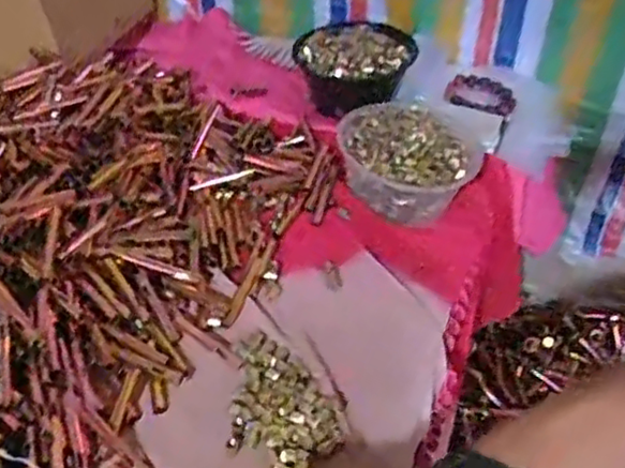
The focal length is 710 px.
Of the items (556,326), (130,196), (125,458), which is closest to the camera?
(125,458)

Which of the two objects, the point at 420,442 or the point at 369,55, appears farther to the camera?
the point at 369,55

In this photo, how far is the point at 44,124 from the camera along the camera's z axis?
79.4cm

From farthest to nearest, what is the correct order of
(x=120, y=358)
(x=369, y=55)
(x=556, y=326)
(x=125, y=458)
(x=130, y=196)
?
(x=556, y=326) → (x=369, y=55) → (x=130, y=196) → (x=120, y=358) → (x=125, y=458)

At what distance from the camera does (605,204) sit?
1.185 m

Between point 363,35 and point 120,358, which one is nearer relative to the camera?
point 120,358

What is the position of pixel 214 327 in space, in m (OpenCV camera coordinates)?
(-0.098, 0.093, 0.698)

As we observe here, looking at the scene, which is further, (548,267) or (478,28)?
(548,267)

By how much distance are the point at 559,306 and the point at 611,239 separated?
0.262 metres

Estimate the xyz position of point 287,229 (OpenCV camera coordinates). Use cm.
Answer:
(-3.0, -0.5, 83.1)

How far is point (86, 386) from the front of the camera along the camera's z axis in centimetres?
61.8

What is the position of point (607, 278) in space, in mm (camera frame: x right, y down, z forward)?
(513, 80, 1273)

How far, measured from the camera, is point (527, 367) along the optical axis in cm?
114.2

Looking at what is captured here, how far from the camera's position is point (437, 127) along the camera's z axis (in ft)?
2.796

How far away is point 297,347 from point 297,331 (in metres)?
0.022

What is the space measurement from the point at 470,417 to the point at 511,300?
33.9cm

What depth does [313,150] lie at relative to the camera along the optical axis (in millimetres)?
899

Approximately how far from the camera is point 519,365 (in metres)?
1.134

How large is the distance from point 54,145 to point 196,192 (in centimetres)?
16.7

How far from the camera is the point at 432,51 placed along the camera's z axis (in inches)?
44.95

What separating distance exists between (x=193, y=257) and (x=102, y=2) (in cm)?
62.6

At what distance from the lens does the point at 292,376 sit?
63.9 centimetres

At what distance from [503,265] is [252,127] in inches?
21.06
